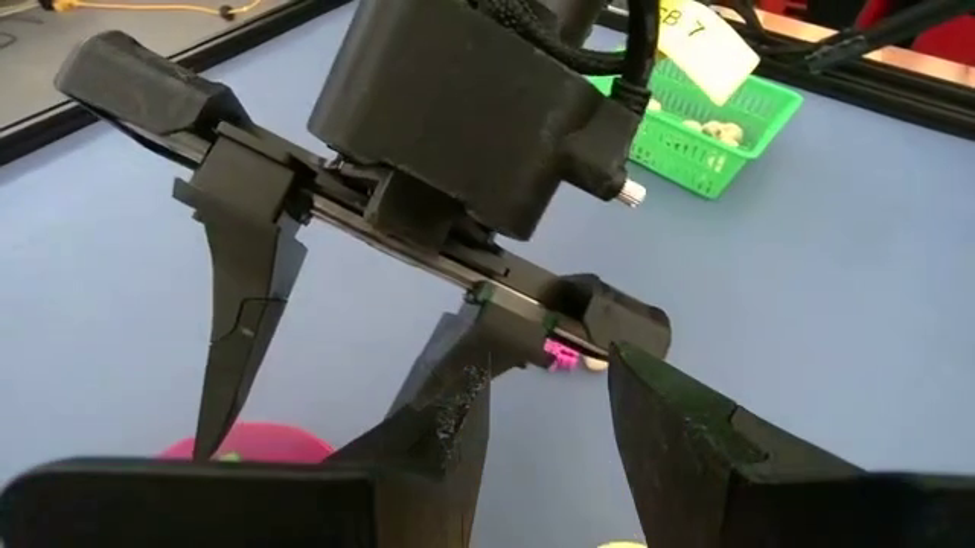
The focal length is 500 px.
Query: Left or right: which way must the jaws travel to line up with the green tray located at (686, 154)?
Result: right
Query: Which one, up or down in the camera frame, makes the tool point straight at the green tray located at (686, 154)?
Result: up
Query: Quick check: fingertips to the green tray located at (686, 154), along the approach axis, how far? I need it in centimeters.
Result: 28.8
